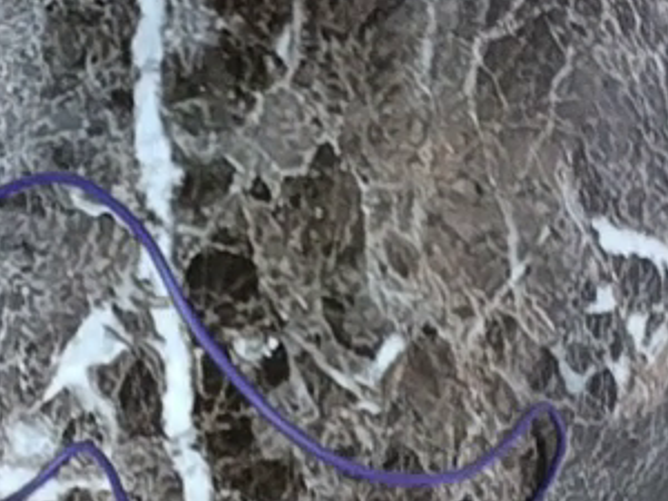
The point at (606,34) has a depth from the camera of 0.158 m.
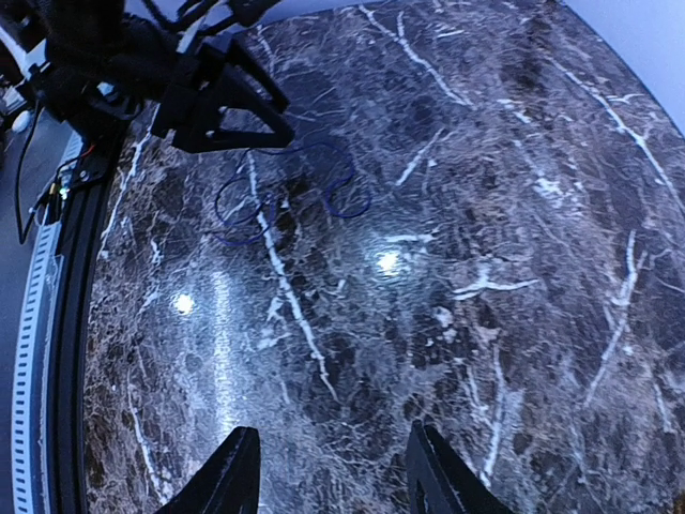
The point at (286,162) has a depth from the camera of 0.349 m.
